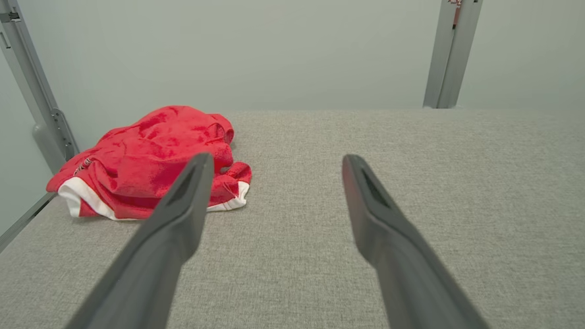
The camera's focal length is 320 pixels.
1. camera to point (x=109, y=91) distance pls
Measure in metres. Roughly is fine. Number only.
0.78
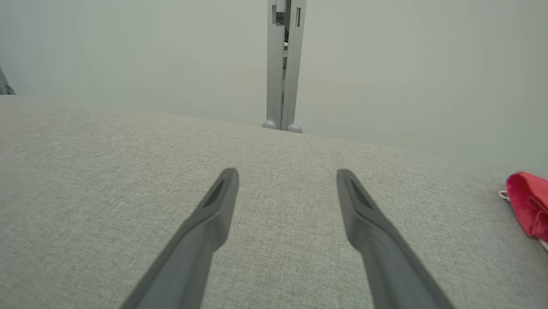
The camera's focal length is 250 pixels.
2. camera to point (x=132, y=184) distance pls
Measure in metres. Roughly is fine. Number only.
0.22
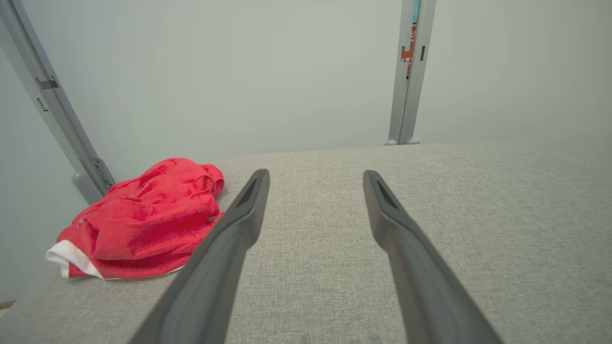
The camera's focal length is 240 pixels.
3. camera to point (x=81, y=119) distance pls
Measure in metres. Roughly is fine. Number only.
0.69
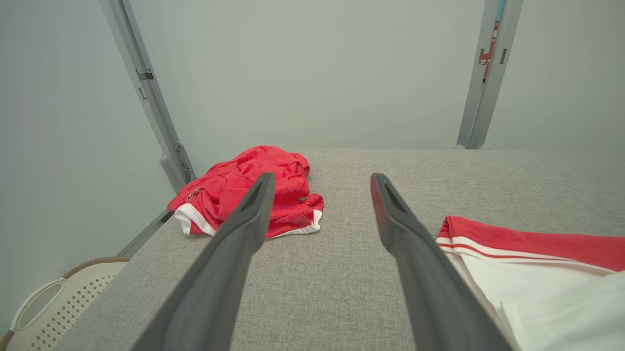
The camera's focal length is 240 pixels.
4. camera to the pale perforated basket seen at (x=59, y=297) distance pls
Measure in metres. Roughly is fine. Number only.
0.49
